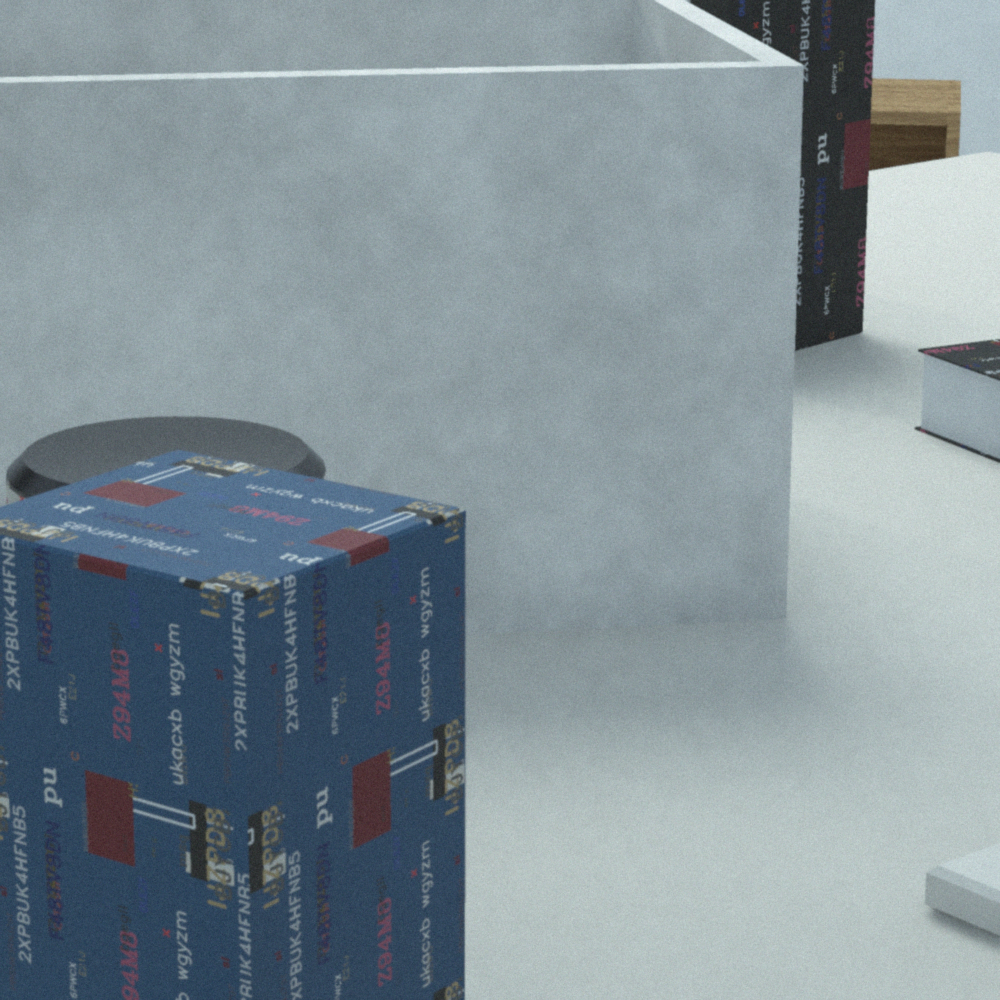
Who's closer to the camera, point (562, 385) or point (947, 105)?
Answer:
Point (562, 385)
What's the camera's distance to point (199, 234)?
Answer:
0.894 metres
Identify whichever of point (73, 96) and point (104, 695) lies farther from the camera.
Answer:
Point (73, 96)
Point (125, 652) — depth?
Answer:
0.579 metres
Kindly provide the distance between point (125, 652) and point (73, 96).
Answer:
0.334 metres
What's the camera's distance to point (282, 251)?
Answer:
0.900 metres
